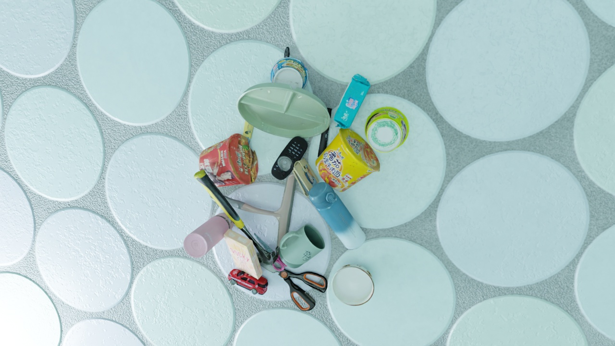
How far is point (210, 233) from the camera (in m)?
1.15
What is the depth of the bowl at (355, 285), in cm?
119.7
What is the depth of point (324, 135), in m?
1.13
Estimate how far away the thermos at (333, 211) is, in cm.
110.8
